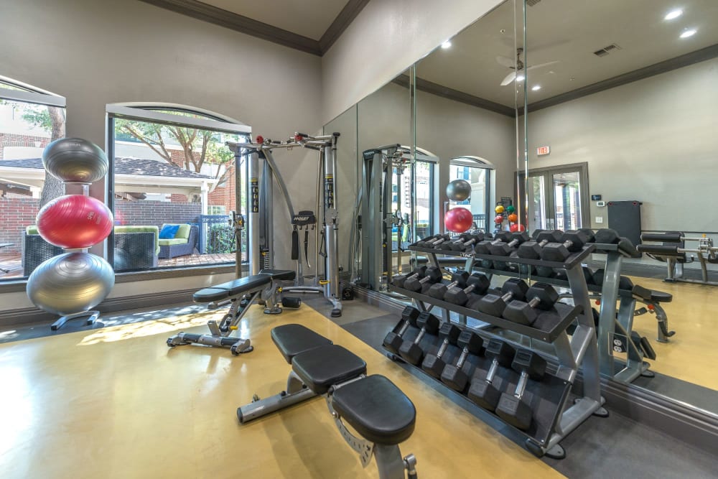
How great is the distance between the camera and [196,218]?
450cm

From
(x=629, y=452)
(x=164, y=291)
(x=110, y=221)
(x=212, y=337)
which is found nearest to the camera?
(x=629, y=452)

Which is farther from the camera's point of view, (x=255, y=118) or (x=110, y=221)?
(x=255, y=118)

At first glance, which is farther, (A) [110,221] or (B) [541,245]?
(A) [110,221]

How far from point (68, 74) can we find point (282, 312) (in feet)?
12.5

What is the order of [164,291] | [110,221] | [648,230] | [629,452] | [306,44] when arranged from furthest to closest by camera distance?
1. [306,44]
2. [164,291]
3. [110,221]
4. [648,230]
5. [629,452]

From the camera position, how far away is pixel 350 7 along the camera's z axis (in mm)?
4176

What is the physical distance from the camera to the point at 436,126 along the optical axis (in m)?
3.19

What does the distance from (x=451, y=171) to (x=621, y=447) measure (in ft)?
7.80

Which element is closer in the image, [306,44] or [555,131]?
[555,131]

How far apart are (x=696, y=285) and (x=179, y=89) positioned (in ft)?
18.3

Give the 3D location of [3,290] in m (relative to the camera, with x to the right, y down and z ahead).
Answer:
(-3.94, 0.57, 3.25)

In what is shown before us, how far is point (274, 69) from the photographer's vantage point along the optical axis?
4.78 metres

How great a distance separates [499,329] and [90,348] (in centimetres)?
375

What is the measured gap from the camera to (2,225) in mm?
3352

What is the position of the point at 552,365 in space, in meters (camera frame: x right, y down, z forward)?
(1.31, 0.85, 1.98)

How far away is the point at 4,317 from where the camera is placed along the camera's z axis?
10.6ft

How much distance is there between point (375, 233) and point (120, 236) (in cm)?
345

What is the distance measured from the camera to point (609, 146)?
1958mm

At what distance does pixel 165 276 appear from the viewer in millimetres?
4086

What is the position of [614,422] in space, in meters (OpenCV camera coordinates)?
(1.41, 1.01, 1.61)

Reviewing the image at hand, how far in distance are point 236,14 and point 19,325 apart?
4851mm

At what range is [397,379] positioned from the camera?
2125 mm
